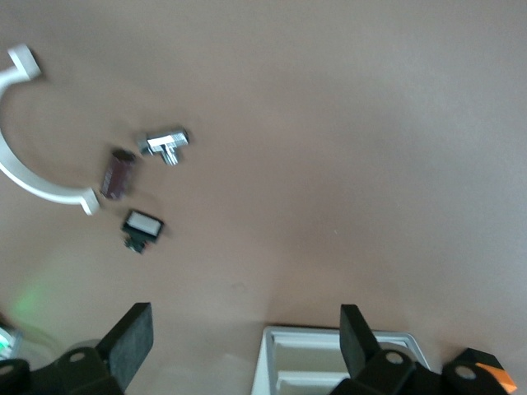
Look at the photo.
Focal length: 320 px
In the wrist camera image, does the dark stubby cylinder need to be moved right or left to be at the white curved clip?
Left
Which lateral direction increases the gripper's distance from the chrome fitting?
Right
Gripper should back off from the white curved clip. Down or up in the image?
Down
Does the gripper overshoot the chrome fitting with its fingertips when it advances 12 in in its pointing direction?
Yes
